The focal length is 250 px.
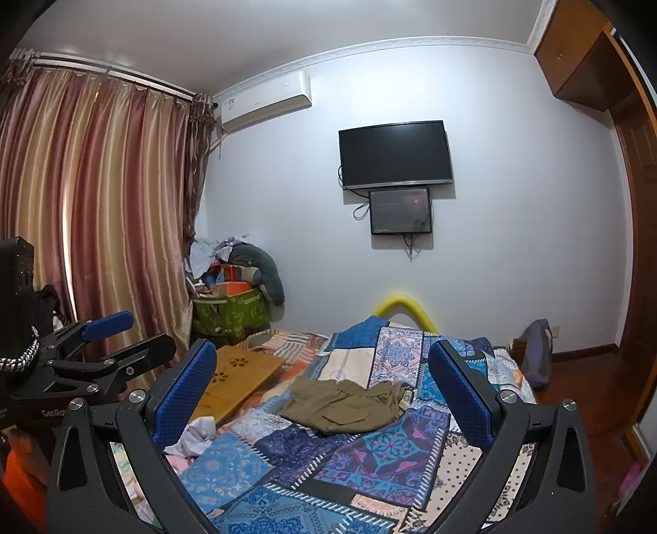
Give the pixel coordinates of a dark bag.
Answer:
(533, 353)

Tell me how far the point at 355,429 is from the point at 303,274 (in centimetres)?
143.5

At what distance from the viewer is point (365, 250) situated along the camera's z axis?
167.4 centimetres

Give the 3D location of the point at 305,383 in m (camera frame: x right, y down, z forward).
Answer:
(-0.047, 0.338, 0.722)

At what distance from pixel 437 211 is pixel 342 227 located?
25.48 inches

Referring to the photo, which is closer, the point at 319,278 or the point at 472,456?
the point at 472,456

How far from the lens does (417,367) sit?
738 mm

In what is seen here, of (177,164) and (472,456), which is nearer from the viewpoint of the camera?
(472,456)

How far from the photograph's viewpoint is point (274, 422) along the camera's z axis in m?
0.539

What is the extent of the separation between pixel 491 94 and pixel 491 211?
0.888 metres

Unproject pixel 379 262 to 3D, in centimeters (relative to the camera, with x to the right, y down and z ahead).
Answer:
(38.4, -6.8, 165.0)

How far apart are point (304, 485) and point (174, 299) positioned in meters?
1.686

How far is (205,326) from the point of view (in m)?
1.702

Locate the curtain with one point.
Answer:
(102,226)

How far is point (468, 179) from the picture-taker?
134.3cm

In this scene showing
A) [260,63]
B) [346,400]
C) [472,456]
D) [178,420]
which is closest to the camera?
[178,420]

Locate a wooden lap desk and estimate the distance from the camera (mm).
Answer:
[242, 378], 833 mm

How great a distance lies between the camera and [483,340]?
905 mm

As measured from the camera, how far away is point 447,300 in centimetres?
150.6

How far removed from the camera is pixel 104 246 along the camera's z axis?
1.167 meters
